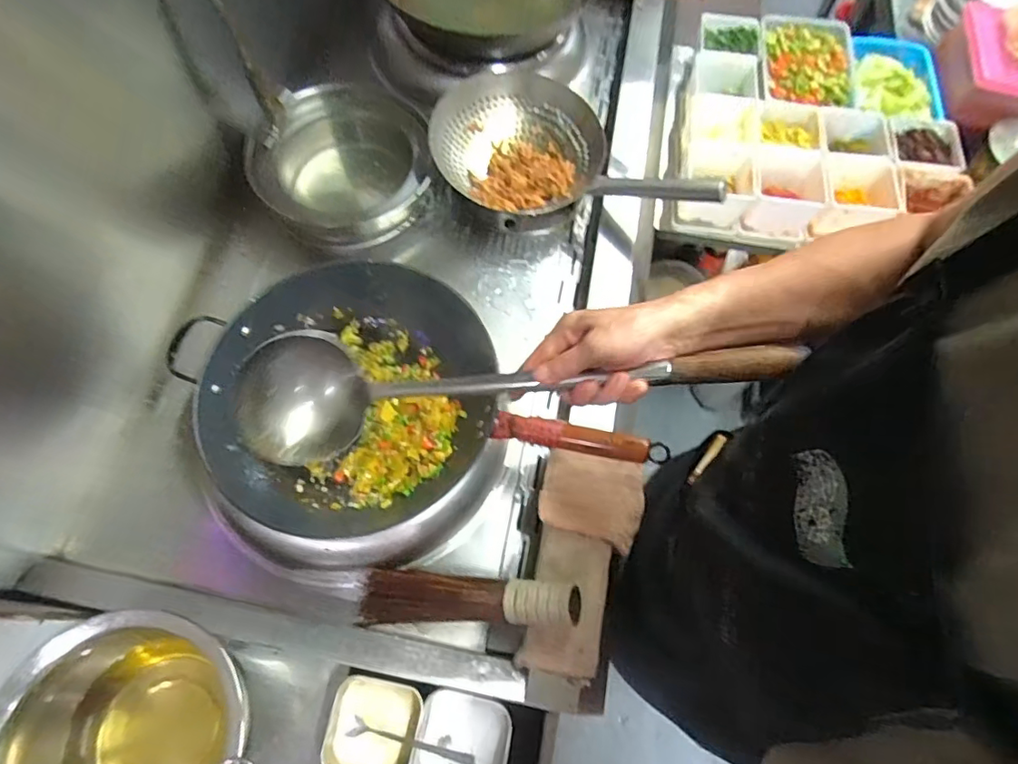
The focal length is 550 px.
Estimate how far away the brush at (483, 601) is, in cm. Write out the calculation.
Edge pixels: (360, 599), (581, 599)
Actual size parallel to the image plane ≈ 27.1 cm
Size in pixels = 581 - 360 = 221 px
Distance from the camera = focal length × actual size / size in pixels = 550 × 27.1 / 221 = 67.4 cm
